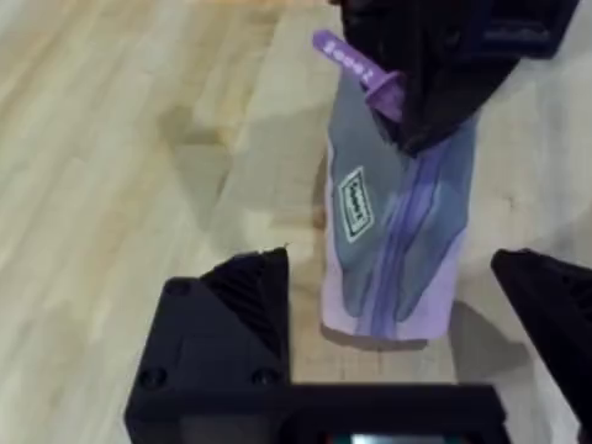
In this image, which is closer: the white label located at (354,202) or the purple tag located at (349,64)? the purple tag
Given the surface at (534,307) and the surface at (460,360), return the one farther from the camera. the surface at (460,360)
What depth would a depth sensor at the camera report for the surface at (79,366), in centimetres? 28.2 centimeters
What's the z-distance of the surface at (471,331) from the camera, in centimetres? 27.9 centimeters
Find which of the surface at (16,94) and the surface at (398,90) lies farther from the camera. the surface at (16,94)
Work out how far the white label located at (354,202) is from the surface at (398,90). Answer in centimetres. 8.3 centimeters
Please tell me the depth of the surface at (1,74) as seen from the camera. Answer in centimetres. 41.9 centimeters
